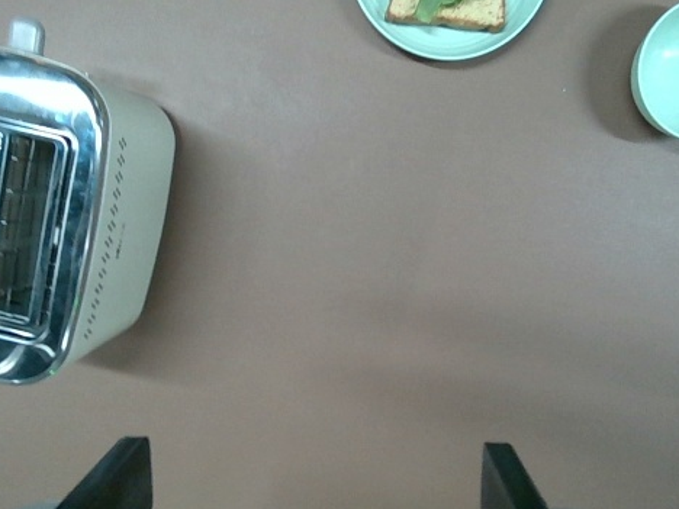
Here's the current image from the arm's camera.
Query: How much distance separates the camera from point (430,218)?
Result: It's 23.3 inches away.
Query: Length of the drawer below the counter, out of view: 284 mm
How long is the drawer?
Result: The drawer is 284 mm long.
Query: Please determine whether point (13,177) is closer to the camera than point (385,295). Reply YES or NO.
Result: YES
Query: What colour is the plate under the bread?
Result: Pale mint green
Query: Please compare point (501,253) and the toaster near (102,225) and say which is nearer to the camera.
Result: The closer one is the toaster near (102,225).
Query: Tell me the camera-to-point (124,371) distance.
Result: About 24.5 inches.
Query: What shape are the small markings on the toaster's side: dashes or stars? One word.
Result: Dashes
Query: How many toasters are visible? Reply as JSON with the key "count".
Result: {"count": 1}
